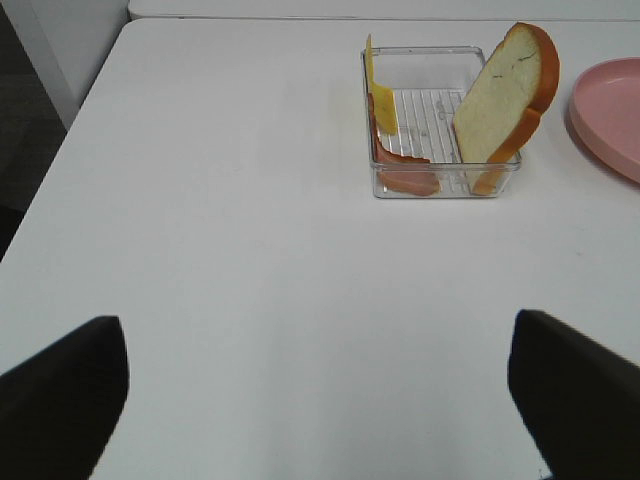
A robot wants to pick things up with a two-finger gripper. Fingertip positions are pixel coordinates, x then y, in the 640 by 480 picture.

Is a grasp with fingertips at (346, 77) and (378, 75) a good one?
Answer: No

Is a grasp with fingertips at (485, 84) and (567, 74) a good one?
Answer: Yes

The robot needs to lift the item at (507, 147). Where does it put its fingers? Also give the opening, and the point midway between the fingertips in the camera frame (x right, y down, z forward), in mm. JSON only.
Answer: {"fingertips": [[352, 145], [386, 144]], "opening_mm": 35, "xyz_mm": [52, -74, 501]}

